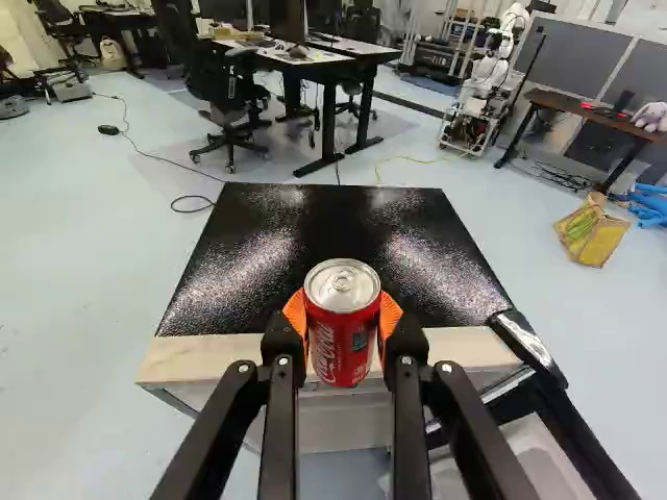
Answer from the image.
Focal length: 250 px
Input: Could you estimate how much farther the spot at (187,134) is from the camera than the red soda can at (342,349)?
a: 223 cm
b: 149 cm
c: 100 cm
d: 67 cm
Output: a
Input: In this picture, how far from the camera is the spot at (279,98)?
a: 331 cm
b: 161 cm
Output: a
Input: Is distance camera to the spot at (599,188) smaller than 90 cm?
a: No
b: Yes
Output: a
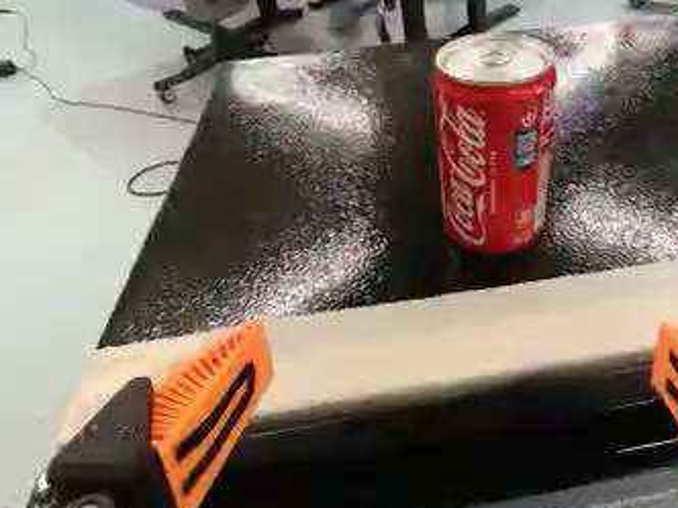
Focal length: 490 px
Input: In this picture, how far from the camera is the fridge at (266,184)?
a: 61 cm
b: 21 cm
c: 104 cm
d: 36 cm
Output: d
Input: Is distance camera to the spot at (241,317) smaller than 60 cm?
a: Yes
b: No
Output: a
